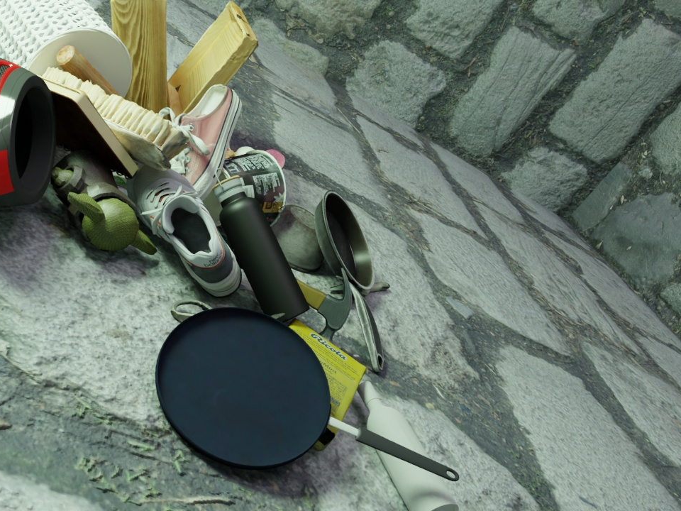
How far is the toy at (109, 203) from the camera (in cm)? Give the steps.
Opposite edges: (77, 151), (145, 253)
Physical size across the view ≈ 16.1 cm
Size in the image = √((145 − 77)² + (253 − 151)²) = 123 px
Focal length ≈ 650 px
Depth = focal length × physical size ÷ size in the image = 650 × 16.1 ÷ 123 = 85.1 cm
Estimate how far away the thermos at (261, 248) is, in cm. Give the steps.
Opposite edges: (224, 179), (291, 320)
Physical size across the view ≈ 21.7 cm
Size in the image = √((291 − 224)² + (320 − 179)²) = 156 px
Depth = focal length × physical size ÷ size in the image = 650 × 21.7 ÷ 156 = 90.4 cm
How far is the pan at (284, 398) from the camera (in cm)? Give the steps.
Opposite edges: (160, 349), (457, 480)
Physical size across the view ≈ 35.8 cm
Size in the image = √((457 − 160)² + (480 − 349)²) = 325 px
Depth = focal length × physical size ÷ size in the image = 650 × 35.8 ÷ 325 = 71.6 cm
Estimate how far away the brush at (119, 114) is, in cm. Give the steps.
Opposite edges: (47, 69), (176, 155)
Physical size across the view ≈ 22.0 cm
Size in the image = √((176 − 47)² + (155 − 69)²) = 155 px
Depth = focal length × physical size ÷ size in the image = 650 × 22.0 ÷ 155 = 92.3 cm
